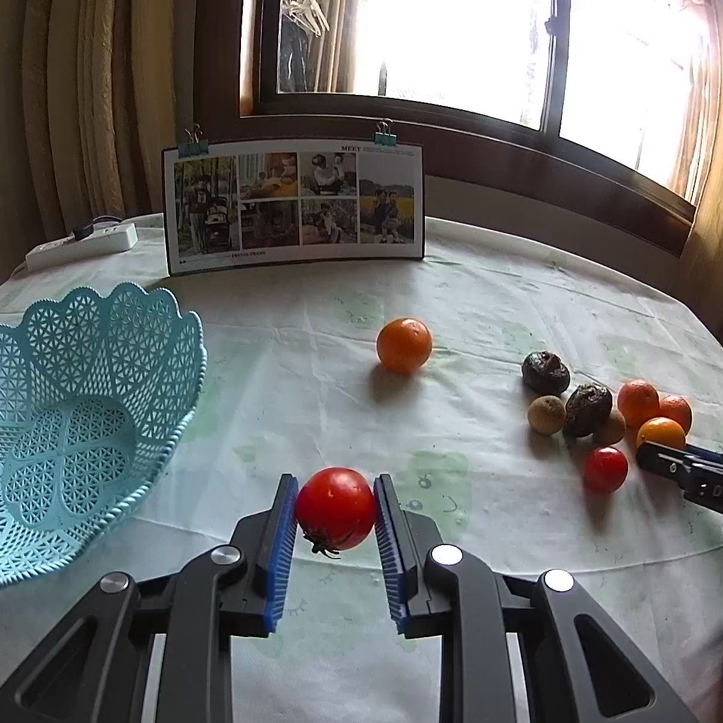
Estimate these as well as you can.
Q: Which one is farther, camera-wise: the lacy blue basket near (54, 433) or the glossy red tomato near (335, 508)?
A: The lacy blue basket
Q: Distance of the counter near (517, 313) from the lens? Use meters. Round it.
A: 0.34 meters
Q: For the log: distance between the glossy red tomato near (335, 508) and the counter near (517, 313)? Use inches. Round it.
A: 13 inches
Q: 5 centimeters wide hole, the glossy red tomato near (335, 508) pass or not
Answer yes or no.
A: Yes
